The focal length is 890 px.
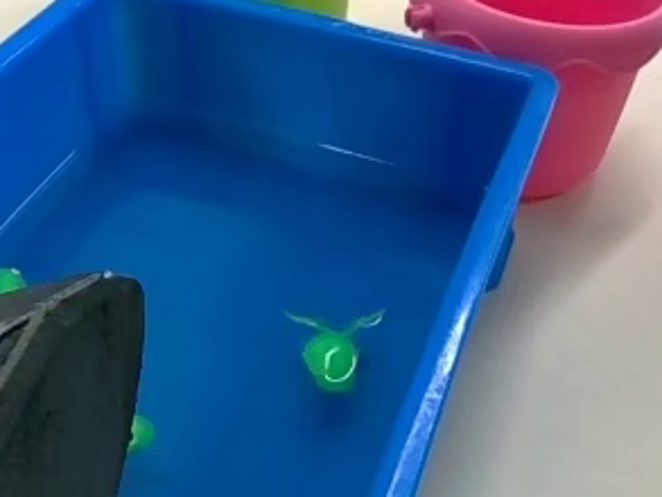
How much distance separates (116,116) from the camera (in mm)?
392

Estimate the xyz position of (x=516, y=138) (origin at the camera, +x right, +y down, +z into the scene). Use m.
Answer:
(0.061, -0.036, 0.297)

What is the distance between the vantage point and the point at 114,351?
3.51 inches

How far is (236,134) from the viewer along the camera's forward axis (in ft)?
1.27

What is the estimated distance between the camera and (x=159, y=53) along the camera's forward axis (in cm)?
38.1

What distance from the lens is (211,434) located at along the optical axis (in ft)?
0.90

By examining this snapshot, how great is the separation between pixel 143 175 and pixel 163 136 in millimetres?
27

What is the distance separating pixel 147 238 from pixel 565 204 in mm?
191

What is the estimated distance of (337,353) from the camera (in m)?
0.29

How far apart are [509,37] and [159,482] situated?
211 mm

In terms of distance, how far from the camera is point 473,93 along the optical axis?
1.116 feet

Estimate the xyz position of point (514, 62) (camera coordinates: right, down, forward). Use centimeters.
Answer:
(6.8, -6.9, 33.7)

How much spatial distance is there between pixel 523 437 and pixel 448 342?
0.09 m

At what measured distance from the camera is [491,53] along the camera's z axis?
352mm

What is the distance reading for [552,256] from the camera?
38.1 cm

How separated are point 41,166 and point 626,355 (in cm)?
23.6

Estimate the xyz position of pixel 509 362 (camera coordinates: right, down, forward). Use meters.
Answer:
(0.066, 0.042, 0.323)
